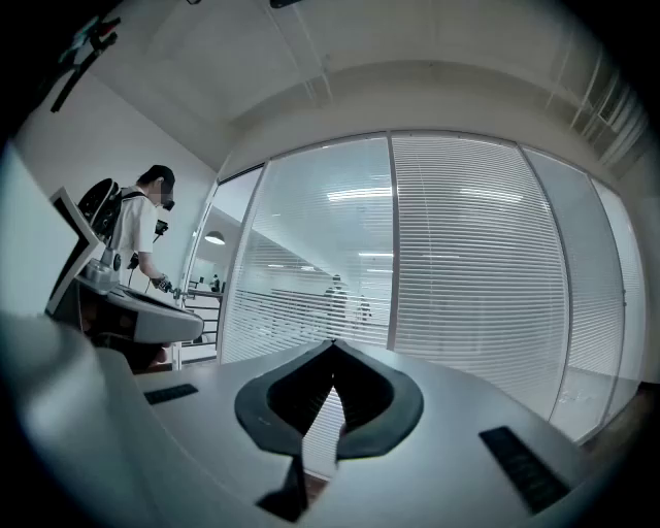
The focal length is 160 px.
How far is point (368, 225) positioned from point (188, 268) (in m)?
1.821

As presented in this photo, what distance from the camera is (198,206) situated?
147.2 cm

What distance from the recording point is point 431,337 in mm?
556

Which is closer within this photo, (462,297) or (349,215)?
(462,297)

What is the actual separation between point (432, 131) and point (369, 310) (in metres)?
1.280

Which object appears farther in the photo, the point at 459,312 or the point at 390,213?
the point at 390,213

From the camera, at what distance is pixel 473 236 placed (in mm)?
583

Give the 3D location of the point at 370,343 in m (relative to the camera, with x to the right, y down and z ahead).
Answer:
(0.176, 0.362, 0.629)

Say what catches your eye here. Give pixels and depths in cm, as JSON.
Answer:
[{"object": "blinds", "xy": [454, 258], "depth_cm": 59.9}]

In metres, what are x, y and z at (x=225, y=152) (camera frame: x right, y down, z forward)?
(-1.445, -1.508, 1.627)

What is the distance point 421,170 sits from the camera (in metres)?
0.752

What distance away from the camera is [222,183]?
1.516 m

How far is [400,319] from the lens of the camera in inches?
24.26

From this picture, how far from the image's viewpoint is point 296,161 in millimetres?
1103

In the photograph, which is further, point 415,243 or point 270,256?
point 270,256

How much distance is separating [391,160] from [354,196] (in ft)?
1.151

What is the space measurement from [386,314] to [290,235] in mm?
680

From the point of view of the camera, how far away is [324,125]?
113.1 cm
